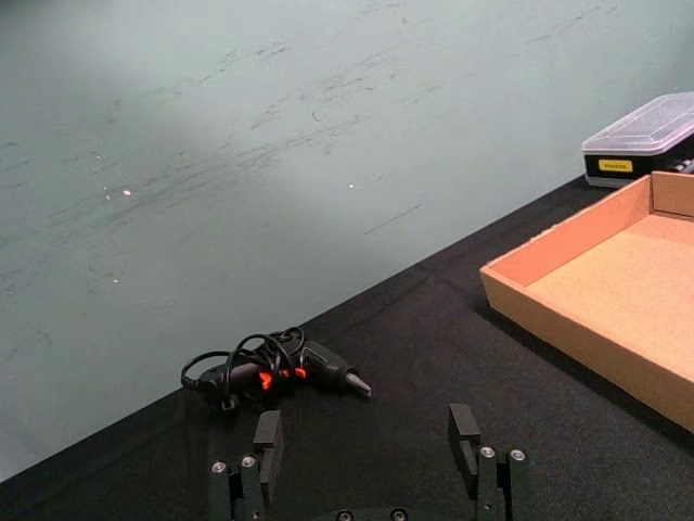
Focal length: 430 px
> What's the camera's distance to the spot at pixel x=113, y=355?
27.2 in
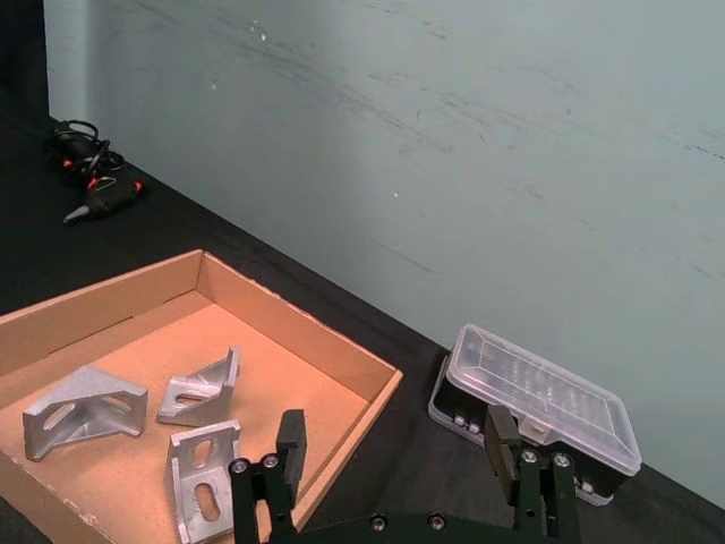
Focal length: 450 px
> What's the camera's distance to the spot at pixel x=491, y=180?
25.5 in
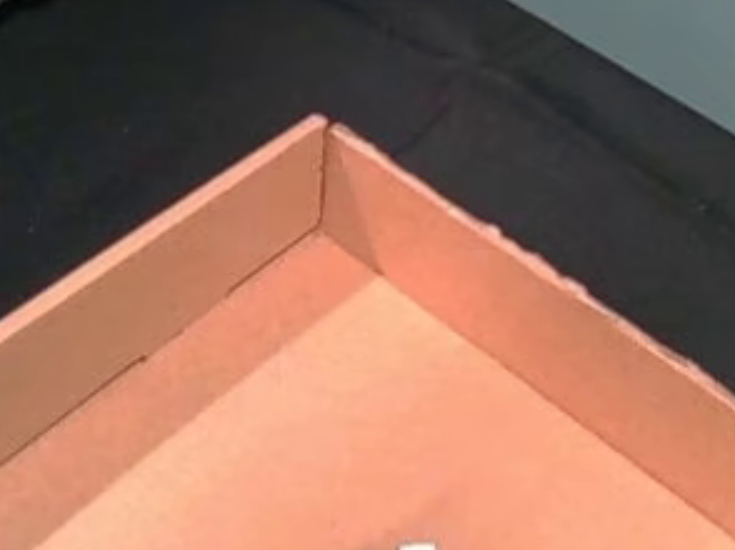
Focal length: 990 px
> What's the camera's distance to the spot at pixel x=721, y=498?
9.2 in
